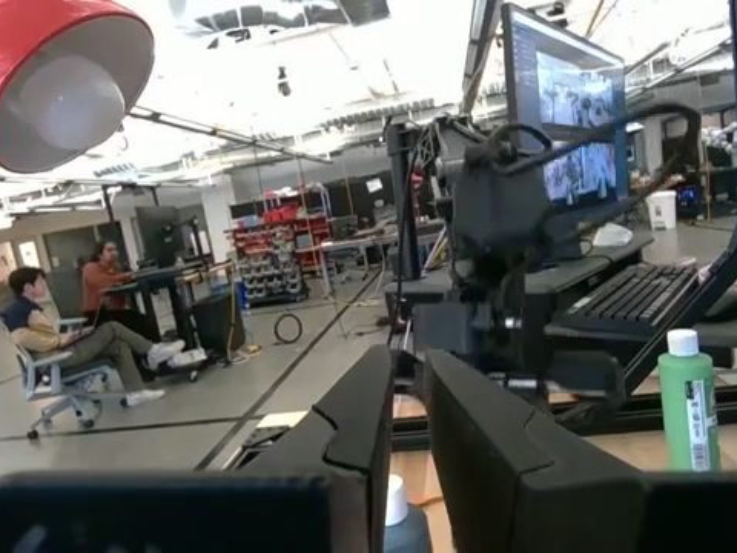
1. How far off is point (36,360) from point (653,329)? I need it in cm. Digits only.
374
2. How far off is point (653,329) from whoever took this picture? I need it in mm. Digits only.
789
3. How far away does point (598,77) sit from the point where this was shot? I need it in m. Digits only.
1.20
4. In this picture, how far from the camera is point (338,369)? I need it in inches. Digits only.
146
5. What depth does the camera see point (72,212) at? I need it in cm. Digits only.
513
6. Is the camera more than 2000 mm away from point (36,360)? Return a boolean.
true
